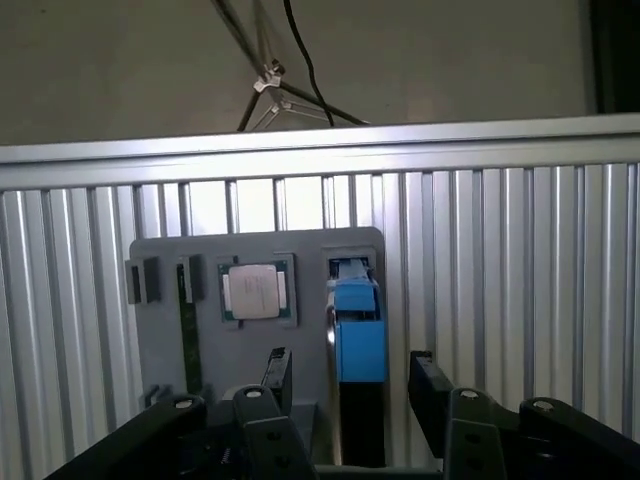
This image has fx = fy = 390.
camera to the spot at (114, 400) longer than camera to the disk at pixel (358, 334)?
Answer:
Yes.
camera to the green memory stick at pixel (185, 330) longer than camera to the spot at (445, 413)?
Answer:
Yes.
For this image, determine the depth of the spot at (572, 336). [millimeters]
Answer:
317 millimeters.
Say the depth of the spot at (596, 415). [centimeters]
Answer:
32.0 centimeters.
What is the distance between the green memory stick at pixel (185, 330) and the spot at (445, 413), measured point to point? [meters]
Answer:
0.245 meters.
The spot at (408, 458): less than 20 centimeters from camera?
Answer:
No.
